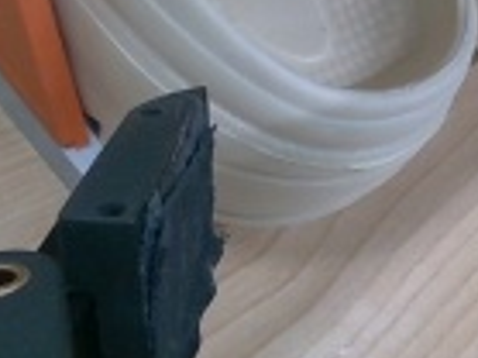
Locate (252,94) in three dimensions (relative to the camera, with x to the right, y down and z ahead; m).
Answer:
(0.003, -0.016, 0.145)

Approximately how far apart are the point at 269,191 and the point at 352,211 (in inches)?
2.24

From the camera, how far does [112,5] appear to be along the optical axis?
6.10 inches

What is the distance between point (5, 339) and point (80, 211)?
0.01 m

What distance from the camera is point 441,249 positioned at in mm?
215

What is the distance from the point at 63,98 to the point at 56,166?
2.1 centimetres

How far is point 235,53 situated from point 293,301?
7.7 cm

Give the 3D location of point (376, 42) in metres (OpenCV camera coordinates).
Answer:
(0.034, -0.033, 0.179)

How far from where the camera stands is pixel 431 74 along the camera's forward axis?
155mm

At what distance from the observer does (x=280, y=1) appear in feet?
0.59

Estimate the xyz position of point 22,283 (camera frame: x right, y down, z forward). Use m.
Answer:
(-0.020, 0.010, 0.073)

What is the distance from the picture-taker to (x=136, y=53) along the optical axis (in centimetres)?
15.4

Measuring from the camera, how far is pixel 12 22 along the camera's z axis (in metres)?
0.17

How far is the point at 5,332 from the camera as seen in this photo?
67 millimetres

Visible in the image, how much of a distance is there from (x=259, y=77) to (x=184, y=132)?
51mm

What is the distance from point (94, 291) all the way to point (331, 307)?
0.417 ft

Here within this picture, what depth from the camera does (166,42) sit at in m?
0.15

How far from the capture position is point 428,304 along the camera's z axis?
0.20m
